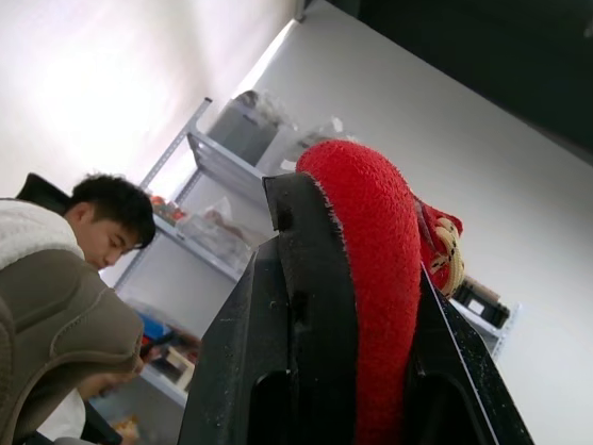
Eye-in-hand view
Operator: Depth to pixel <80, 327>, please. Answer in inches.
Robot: 7.3 inches
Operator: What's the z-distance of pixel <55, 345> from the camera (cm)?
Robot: 17.9 centimeters
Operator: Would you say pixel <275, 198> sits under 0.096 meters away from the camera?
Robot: yes
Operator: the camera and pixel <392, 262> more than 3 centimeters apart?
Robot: yes
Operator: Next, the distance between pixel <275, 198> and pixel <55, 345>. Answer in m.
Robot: 0.155 meters
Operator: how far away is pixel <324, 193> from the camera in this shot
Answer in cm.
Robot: 7.4 centimeters
